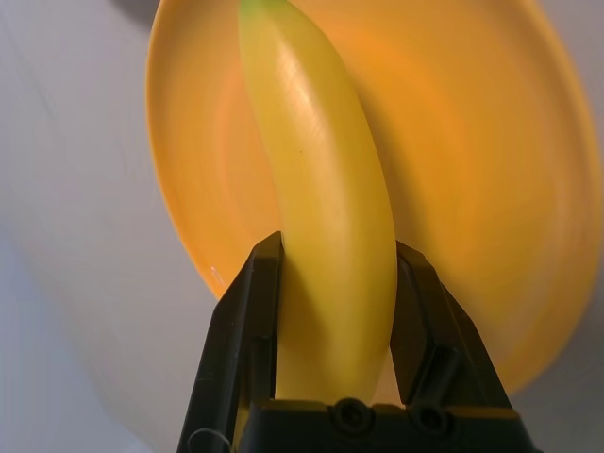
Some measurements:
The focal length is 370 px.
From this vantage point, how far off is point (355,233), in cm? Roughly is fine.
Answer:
9 cm
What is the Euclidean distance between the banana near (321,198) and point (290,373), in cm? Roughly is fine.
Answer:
5 cm
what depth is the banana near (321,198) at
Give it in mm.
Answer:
91 mm
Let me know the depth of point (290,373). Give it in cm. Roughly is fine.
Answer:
11 cm
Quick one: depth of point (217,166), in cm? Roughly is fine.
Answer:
18 cm
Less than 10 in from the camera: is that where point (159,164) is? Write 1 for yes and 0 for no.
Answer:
1
